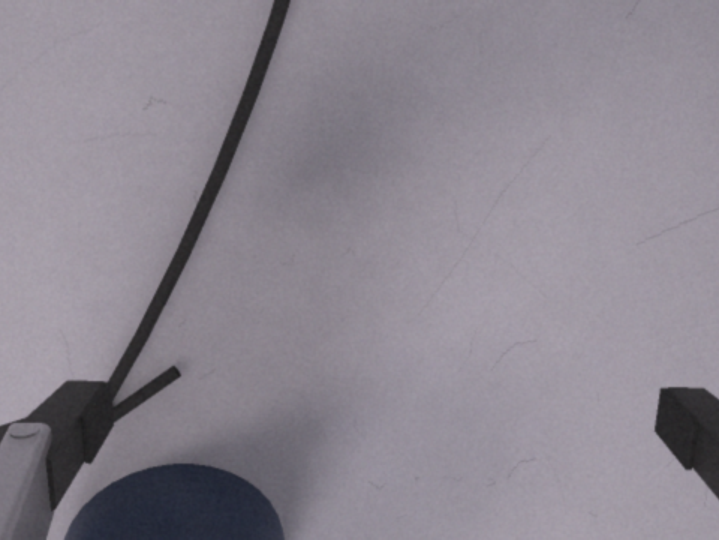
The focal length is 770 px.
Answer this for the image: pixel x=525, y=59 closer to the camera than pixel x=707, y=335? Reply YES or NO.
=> YES.
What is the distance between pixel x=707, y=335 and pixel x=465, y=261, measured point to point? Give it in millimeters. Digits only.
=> 89
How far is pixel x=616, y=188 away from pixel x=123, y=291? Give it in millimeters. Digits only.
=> 140
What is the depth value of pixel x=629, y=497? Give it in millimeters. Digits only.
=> 266
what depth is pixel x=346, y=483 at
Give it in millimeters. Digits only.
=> 238
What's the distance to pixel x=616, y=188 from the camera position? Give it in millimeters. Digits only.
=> 223
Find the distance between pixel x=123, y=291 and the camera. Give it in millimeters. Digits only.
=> 200
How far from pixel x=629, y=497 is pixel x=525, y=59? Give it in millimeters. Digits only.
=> 155
